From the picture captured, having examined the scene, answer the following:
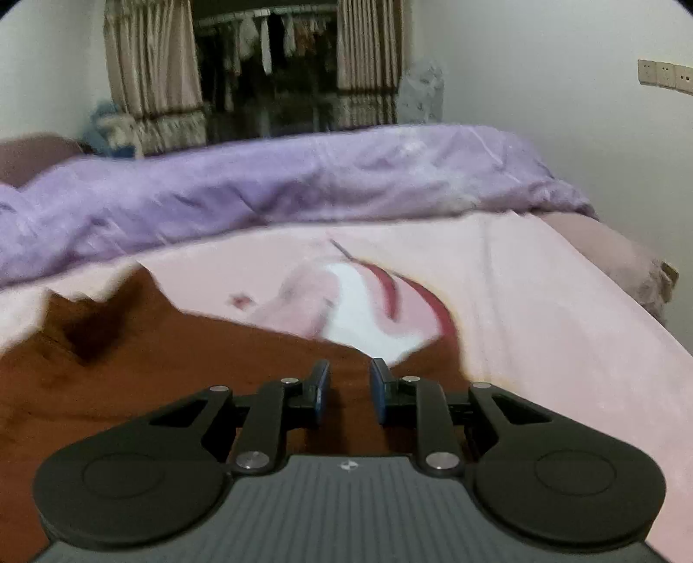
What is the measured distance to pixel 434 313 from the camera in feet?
0.931

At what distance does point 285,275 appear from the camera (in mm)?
355

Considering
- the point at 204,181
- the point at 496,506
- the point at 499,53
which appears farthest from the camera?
the point at 499,53

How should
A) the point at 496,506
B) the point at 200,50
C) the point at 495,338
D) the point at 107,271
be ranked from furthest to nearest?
the point at 200,50
the point at 107,271
the point at 495,338
the point at 496,506

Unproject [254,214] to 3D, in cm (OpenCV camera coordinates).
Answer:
(-15.3, -11.9, 47.4)

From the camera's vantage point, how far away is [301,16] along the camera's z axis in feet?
6.741

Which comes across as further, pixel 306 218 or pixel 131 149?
pixel 131 149

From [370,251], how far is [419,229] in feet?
0.313

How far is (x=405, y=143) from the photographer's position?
2.089ft

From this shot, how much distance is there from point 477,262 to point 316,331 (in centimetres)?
20.5

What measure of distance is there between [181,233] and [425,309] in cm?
39.2

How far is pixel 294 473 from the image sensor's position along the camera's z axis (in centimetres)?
5.3

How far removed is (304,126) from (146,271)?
3.293 m

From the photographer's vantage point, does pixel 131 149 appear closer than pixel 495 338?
No

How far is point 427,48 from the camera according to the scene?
185.0 cm

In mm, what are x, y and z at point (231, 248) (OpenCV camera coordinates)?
(-168, -59, 424)

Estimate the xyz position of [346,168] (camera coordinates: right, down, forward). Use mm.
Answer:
(-11, -200, 499)

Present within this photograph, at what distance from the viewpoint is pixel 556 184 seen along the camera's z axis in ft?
1.741

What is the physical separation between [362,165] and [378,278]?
32.5cm

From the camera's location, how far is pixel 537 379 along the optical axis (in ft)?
0.668

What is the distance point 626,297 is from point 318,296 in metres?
0.353

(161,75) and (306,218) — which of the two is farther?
(161,75)

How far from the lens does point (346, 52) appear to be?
6.139 feet
